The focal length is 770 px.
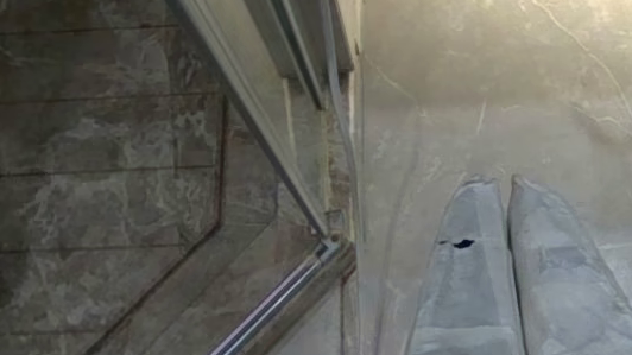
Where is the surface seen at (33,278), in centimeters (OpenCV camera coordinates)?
(-25.9, 9.7, 76.1)

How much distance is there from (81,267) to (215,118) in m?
0.192

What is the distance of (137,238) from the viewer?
2.506 ft

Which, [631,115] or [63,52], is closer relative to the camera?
[631,115]

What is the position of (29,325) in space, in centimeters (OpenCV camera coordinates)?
(-26.0, 13.9, 74.5)

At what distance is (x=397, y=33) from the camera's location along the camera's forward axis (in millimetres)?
830

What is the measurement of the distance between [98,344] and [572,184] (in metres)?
0.453

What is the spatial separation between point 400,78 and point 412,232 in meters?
0.166

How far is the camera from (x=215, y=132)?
79.5 centimetres

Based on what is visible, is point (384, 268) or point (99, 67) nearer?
point (384, 268)

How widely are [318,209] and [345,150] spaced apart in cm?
9.7

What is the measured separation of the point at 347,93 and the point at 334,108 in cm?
2.2

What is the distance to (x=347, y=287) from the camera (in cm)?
74.5

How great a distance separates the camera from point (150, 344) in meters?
0.724

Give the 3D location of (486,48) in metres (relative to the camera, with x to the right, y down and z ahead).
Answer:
(0.181, -0.136, 0.810)

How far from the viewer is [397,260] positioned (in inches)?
29.45

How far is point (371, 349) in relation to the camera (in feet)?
2.361

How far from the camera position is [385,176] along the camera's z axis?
0.780 m

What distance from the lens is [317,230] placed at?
27.57 inches

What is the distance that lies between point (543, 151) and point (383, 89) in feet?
0.584
